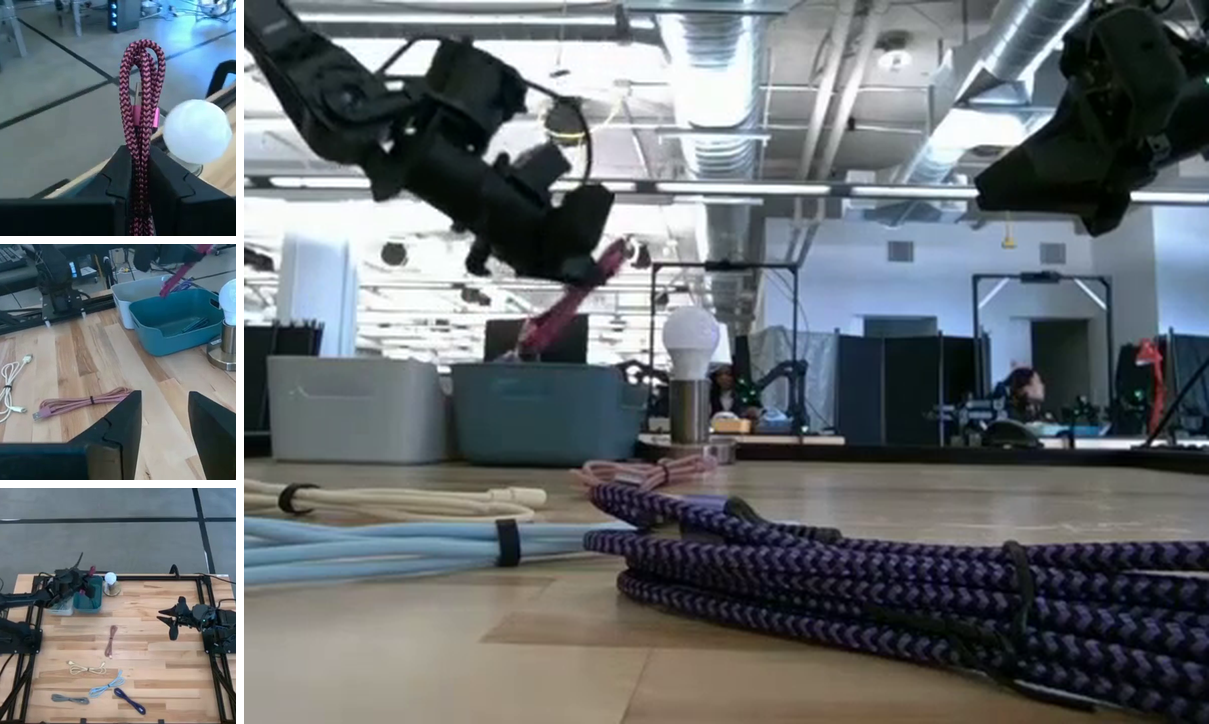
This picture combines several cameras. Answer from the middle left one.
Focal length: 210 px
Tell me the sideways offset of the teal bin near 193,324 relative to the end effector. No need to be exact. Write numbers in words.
One hundred two millimetres to the right.
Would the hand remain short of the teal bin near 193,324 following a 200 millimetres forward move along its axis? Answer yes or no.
Yes.
